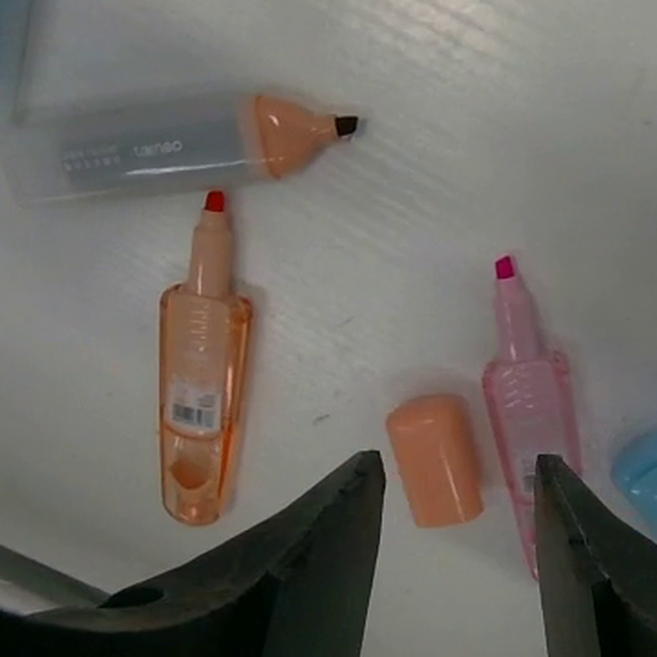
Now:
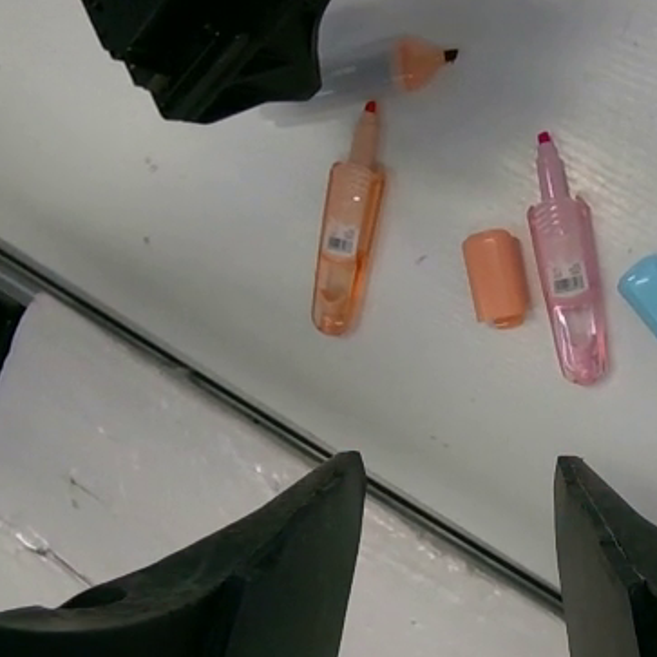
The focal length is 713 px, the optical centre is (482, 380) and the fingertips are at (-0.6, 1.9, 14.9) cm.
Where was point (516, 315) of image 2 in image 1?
[471, 516]
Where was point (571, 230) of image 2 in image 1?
[547, 406]
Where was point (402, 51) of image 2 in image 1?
[261, 120]
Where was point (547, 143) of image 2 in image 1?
[510, 278]
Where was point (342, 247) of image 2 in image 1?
[198, 418]
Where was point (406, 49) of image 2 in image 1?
[267, 117]
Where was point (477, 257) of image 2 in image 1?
[409, 443]
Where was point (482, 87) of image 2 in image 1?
[396, 174]
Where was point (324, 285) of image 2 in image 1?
[176, 464]
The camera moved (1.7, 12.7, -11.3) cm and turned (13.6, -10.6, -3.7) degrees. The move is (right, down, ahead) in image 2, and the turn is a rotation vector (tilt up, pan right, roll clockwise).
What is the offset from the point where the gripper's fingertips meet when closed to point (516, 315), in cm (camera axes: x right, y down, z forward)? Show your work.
Match in image 1: (471, 516)
Lens distortion: small
With the camera's turn undone = (471, 516) rotated by (-13.6, 10.6, 3.7) degrees = (594, 711)
Disparity in y = 711 - 315 = 396 px
Pixels from centre = 711 - 380 = 331 px
Depth = (focal length × move down - pixels from centre × move ahead) / disparity = (713 × 12.7 - 331 × (-11.3)) / 396 = (9055.1 - (-3740.3)) / 396 = 12795.4 / 396 = 32.3 cm
Right of the camera = (x - centre x) × depth / focal length = (516 - 482) × 32.3 / 713 = 1.5 cm
Down from the camera = (y - centre y) × depth / focal length = (315 - 380) × 32.3 / 713 = -2.9 cm
Offset = (right, down, depth) - fingertips = (1.5, -2.9, 32.3) - (-0.6, 1.9, 14.9) = (2.1, -4.8, 17.4) cm
Between the fingers? no
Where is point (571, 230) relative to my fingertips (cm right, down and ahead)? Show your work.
Match in image 1: (547, 406)
Lens distortion: small
With the camera's turn undone = (547, 406) rotated by (-13.6, 10.6, 3.7) degrees = (682, 594)
Disparity in y = 594 - 230 = 364 px
Pixels from centre = 594 - 380 = 214 px
Depth = (focal length × move down - pixels from centre × move ahead) / disparity = (713 × 12.7 - 214 × (-11.3)) / 364 = (9055.1 - (-2418.2)) / 364 = 11473.3 / 364 = 31.5 cm
Right of the camera = (x - centre x) × depth / focal length = (571 - 482) × 31.5 / 713 = 3.9 cm
Down from the camera = (y - centre y) × depth / focal length = (230 - 380) × 31.5 / 713 = -6.6 cm
Offset = (right, down, depth) - fingertips = (3.9, -6.6, 31.5) - (-0.6, 1.9, 14.9) = (4.5, -8.5, 16.6) cm
Between the fingers? no
